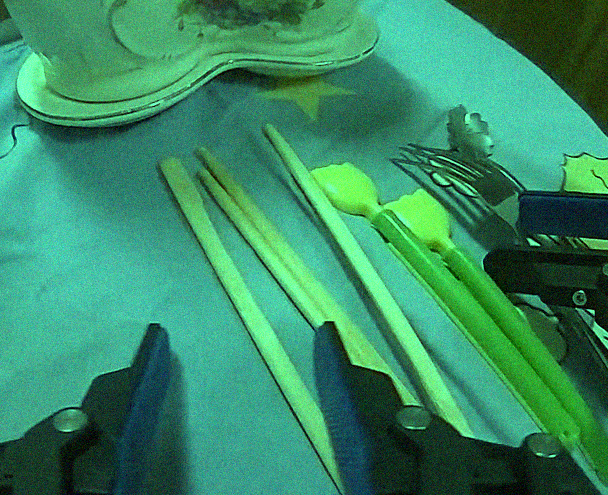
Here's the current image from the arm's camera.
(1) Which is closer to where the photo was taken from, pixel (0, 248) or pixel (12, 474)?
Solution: pixel (12, 474)
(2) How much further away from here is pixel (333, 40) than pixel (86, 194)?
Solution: ~3.9 centimeters
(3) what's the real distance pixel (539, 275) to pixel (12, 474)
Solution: ~15.3 centimeters
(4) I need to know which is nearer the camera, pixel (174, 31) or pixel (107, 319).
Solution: pixel (107, 319)
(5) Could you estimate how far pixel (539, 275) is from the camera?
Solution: ~13.3 centimeters
